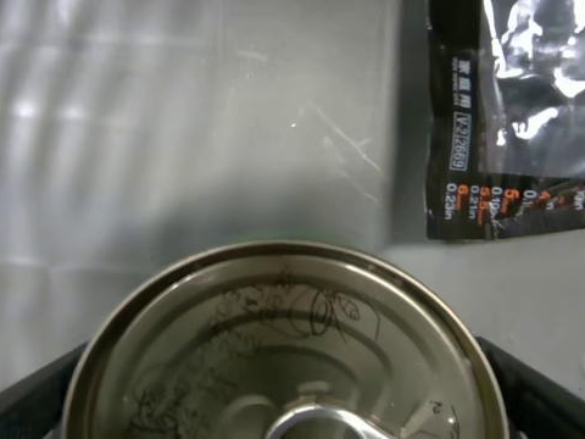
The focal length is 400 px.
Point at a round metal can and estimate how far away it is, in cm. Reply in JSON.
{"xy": [287, 342], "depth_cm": 6.7}
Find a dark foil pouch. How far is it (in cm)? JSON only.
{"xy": [556, 110], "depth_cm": 8.3}
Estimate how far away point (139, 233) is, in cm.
9.9
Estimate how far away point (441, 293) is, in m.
0.10
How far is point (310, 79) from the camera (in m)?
0.10
